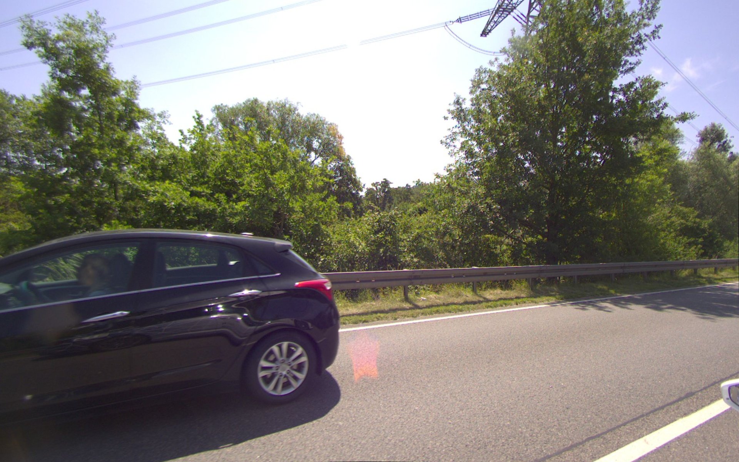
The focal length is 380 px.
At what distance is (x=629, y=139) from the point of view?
1516 cm

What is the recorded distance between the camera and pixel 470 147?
14253 millimetres

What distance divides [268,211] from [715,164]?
44091 mm

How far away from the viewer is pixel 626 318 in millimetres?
6871

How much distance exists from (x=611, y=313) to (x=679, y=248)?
1650cm

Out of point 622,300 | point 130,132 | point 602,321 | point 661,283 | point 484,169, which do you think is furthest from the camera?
point 484,169

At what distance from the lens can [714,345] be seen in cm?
522

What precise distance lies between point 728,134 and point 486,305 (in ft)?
163

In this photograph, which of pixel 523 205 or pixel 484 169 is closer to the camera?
pixel 523 205

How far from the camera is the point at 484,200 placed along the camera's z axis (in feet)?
43.2

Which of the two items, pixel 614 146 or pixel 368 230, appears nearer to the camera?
pixel 368 230

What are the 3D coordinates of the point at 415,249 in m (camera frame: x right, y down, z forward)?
(1.52, 0.53, 13.16)

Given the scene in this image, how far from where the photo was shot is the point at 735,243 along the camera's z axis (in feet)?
90.6

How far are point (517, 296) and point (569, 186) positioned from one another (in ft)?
22.8

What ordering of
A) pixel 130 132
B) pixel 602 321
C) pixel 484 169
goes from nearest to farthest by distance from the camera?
pixel 602 321
pixel 130 132
pixel 484 169

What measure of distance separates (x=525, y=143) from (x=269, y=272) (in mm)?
11010

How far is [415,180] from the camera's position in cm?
1972

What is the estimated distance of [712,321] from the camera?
6.75 meters

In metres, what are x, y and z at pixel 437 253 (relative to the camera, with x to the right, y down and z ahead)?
(2.26, 0.65, 13.18)

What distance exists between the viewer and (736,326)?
645 centimetres

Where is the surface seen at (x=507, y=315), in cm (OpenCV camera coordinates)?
(244, 143, 686)

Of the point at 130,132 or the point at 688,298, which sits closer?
the point at 688,298

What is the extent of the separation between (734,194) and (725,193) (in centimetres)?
90
